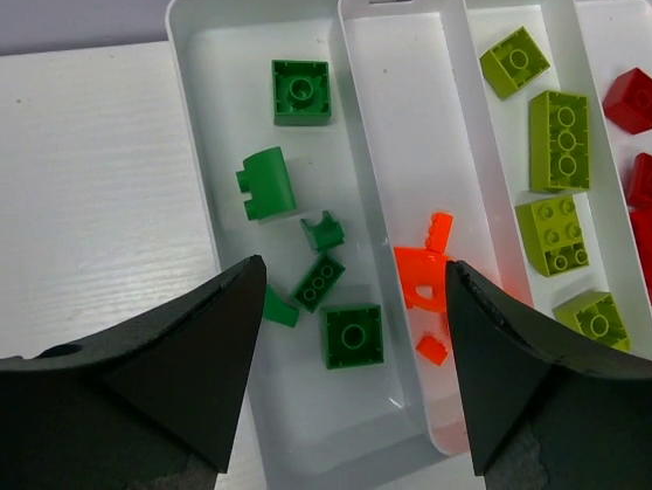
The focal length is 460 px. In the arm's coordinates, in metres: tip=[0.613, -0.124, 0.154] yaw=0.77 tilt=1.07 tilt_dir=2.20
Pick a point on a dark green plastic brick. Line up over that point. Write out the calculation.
Dark green plastic brick: at (352, 329)
Going straight down, the gripper lands at: (315, 277)
Offset right in the picture ≈ 0.020 m
Offset up in the picture ≈ -0.028 m
Picture right, in the arm's axes = (cos(yaw), sin(yaw)) = (cos(0.77), sin(0.77)) = (0.718, 0.696)
Picture up, in the arm's axes = (-sin(yaw), cos(yaw)) = (-0.696, 0.718)
Move = offset right × picture right + offset up × picture up = 0.020 × (0.718, 0.696) + (-0.028) × (-0.696, 0.718) = (0.034, -0.006) m
Goal = tip + move = (0.613, -0.124) + (0.034, -0.006) = (0.647, -0.130) m
Distance to move = √(0.034² + (-0.006)²) = 0.035 m
Lined up to begin with (within 0.02 m)? 0.035 ≥ 0.02, so no
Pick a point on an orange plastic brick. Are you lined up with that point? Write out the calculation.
Orange plastic brick: at (429, 346)
Going straight down, the gripper lands at: (315, 277)
Offset right in the picture ≈ 0.070 m
Offset up in the picture ≈ -0.040 m
Picture right, in the arm's axes = (cos(yaw), sin(yaw)) = (cos(0.77), sin(0.77)) = (0.718, 0.696)
Picture up, in the arm's axes = (-sin(yaw), cos(yaw)) = (-0.696, 0.718)
Move = offset right × picture right + offset up × picture up = 0.070 × (0.718, 0.696) + (-0.040) × (-0.696, 0.718) = (0.078, 0.020) m
Goal = tip + move = (0.613, -0.124) + (0.078, 0.020) = (0.691, -0.104) m
Distance to move = √(0.078² + 0.020²) = 0.081 m
Lined up (within 0.02 m)? 0.081 ≥ 0.02, so no
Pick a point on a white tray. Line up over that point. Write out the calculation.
White tray: at (429, 139)
Going straight down, the gripper lands at: (315, 277)
Offset right in the picture ≈ 0.071 m
Offset up in the picture ≈ 0.089 m
Picture right, in the arm's axes = (cos(yaw), sin(yaw)) = (cos(0.77), sin(0.77)) = (0.718, 0.696)
Picture up, in the arm's axes = (-sin(yaw), cos(yaw)) = (-0.696, 0.718)
Move = offset right × picture right + offset up × picture up = 0.071 × (0.718, 0.696) + 0.089 × (-0.696, 0.718) = (-0.011, 0.113) m
Goal = tip + move = (0.613, -0.124) + (-0.011, 0.113) = (0.602, -0.011) m
Distance to move = √((-0.011)² + 0.113²) = 0.114 m
Lined up to begin with (within 0.02 m)? 0.114 ≥ 0.02, so no
